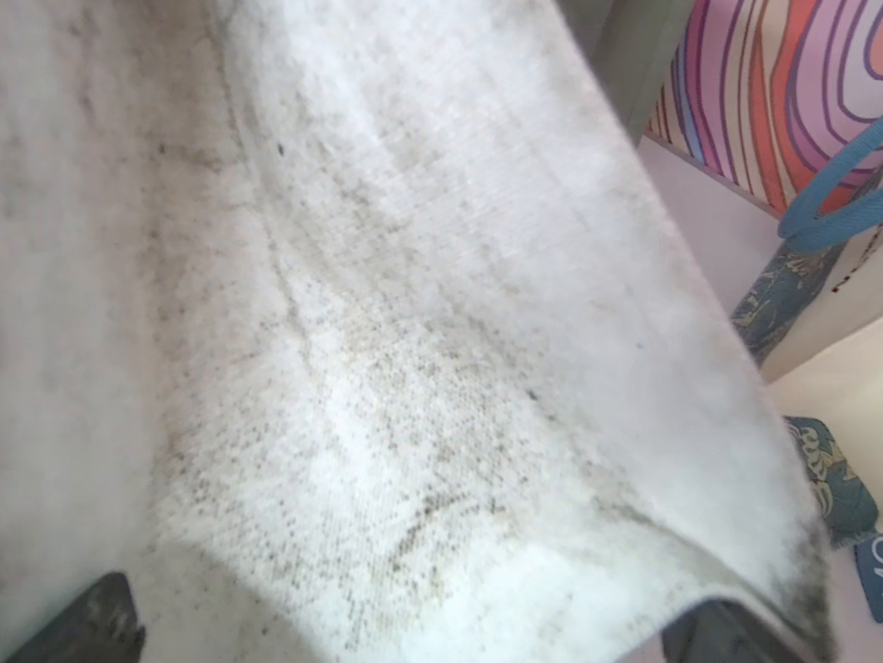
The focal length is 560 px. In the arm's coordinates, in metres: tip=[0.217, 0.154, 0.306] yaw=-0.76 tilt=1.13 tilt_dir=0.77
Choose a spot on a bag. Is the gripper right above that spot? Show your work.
Bag: at (328, 220)
Spot straight below the gripper: (401, 628)
Offset right in the picture ≈ -0.020 m
Offset up in the picture ≈ 0.069 m
Picture right, in the arm's axes = (cos(yaw), sin(yaw)) = (cos(-0.76), sin(-0.76)) = (0.725, -0.689)
Picture up, in the arm's axes = (-sin(yaw), cos(yaw)) = (0.689, 0.725)
Move = offset right · picture right + offset up · picture up = -0.020 · (0.725, -0.689) + 0.069 · (0.689, 0.725) = (0.033, 0.064) m
New position = tip + move = (0.217, 0.154) + (0.033, 0.064) = (0.250, 0.218) m
Distance to move = √(0.033² + 0.064²) = 0.072 m
Lined up (within 0.02 m)? 0.072 ≥ 0.02, so no
